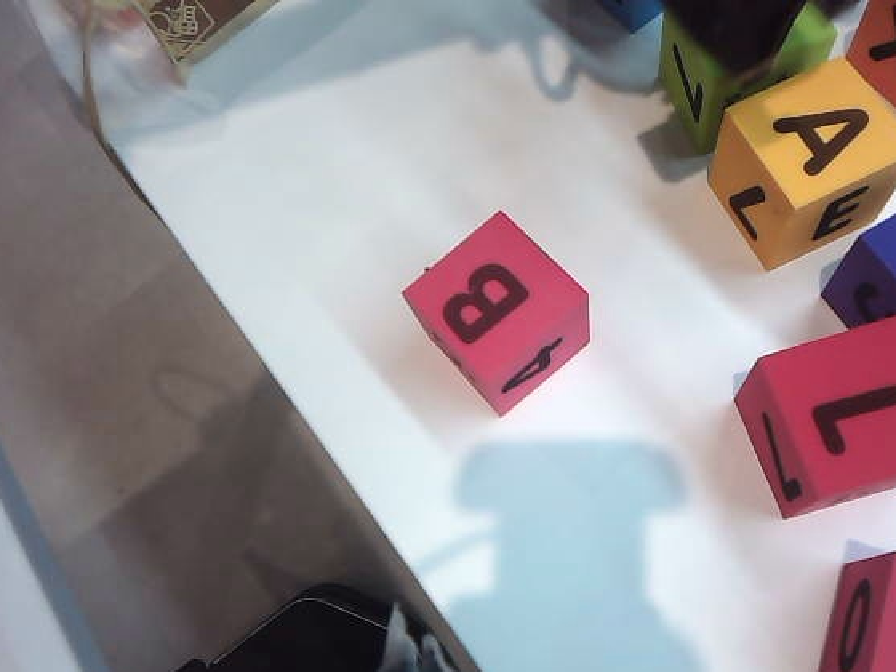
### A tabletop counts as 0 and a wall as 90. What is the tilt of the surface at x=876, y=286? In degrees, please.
90 degrees.

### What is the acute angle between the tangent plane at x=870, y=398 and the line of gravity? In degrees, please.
90 degrees.

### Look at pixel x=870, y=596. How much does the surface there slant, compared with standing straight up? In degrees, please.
1 degree.

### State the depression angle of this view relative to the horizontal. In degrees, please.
66 degrees.

